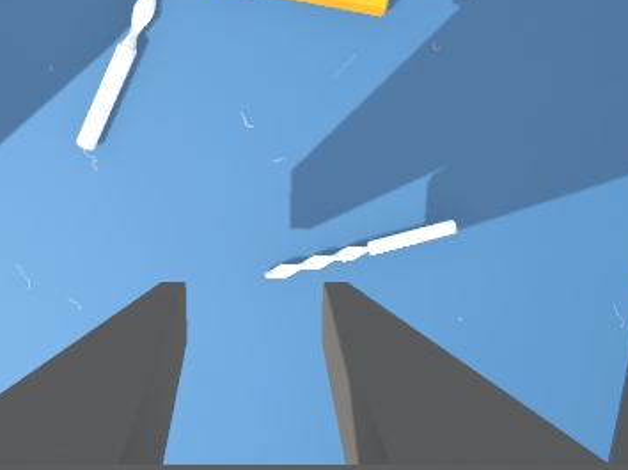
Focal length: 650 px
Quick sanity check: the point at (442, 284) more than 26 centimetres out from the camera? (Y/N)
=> N.
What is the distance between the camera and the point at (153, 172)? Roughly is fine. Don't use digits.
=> Seventeen centimetres.
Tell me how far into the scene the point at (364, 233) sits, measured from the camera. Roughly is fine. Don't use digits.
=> Eighteen centimetres.
